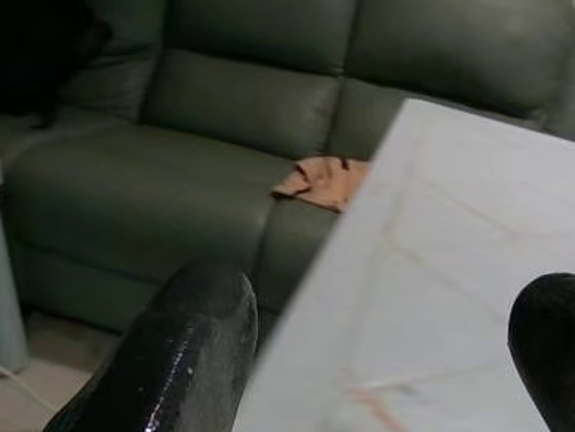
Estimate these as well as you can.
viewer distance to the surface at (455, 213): 48.1 centimetres
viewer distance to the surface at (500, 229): 46.6 centimetres
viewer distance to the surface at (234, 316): 8.7 centimetres
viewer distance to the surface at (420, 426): 24.5 centimetres
